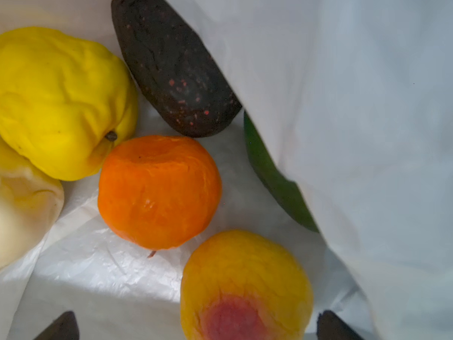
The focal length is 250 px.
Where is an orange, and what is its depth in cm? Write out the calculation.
Location: (160, 192)
Opposite edges: (98, 190), (221, 195)
Apparent size = √((221 − 98)² + (195 − 190)²) = 123 px
True size ≈ 5.9 cm
Depth = focal length × true size ÷ apparent size = 250 × 5.9 ÷ 123 = 12.0 cm
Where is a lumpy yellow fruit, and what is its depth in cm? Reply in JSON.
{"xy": [51, 102], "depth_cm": 11.0}
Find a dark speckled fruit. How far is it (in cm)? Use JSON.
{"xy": [172, 59], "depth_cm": 11.3}
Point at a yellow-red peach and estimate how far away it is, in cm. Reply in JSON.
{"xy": [247, 308], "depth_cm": 10.3}
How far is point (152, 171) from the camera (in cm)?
11.3
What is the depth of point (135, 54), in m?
0.12
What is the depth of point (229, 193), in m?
0.16
